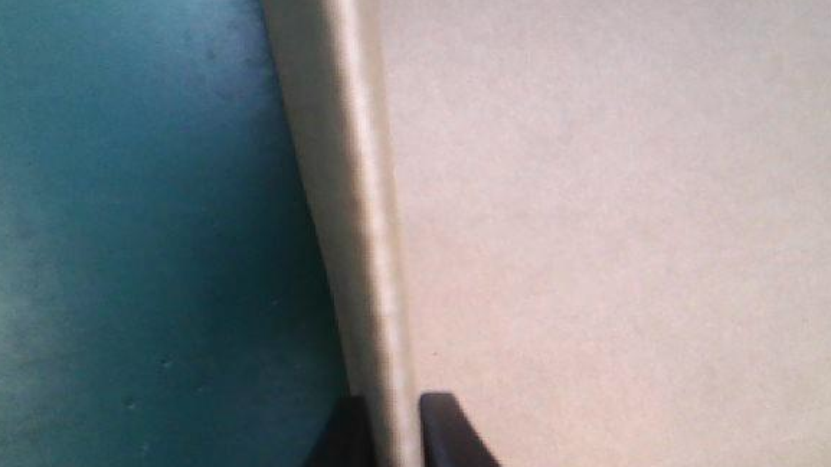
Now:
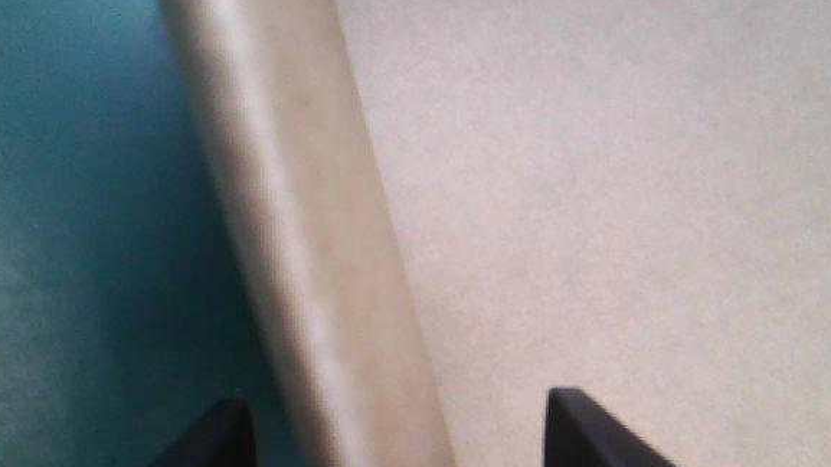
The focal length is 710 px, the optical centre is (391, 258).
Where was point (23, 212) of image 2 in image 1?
[103, 141]
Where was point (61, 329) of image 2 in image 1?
[127, 244]
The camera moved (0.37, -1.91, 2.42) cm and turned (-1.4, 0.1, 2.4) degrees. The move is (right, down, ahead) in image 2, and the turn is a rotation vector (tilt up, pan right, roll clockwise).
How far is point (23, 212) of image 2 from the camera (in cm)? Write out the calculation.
Match in image 1: (103, 141)
Lens distortion: small
With the camera's turn undone = (103, 141) rotated by (1.4, -0.1, -2.4) degrees = (95, 135)
Disparity in y = 135 - 212 = -77 px
Pixels from centre = 135 - 258 = -123 px
Depth = (focal length * move down - pixels from centre * move ahead) / disparity = (710 * (-1.91) - (-123) * 2.42) / (-77) = (-1356.1 - (-297.66)) / (-77) = -1058.44 / (-77) = 13.7 cm
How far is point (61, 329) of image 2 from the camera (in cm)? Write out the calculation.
Match in image 1: (127, 244)
Lens distortion: small
With the camera's turn undone = (127, 244) rotated by (1.4, -0.1, -2.4) degrees = (125, 238)
Disparity in y = 238 - 329 = -91 px
Pixels from centre = 238 - 258 = -20 px
Depth = (focal length * move down - pixels from centre * move ahead) / disparity = (710 * (-1.91) - (-20) * 2.42) / (-91) = (-1356.1 - (-48.4)) / (-91) = -1307.7 / (-91) = 14.4 cm
